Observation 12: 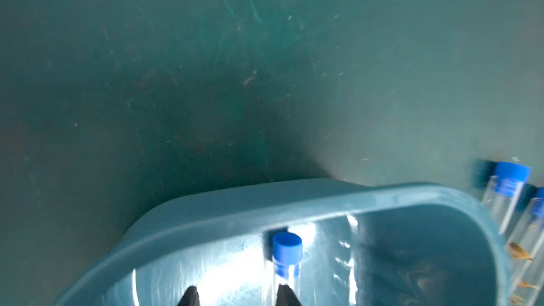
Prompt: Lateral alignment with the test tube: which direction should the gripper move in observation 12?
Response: Right

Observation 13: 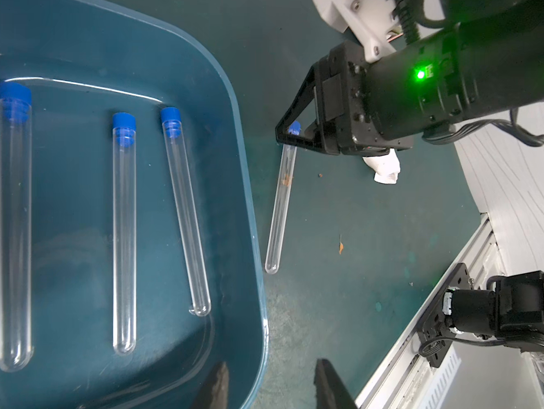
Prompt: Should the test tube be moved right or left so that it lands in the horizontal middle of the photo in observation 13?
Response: Right

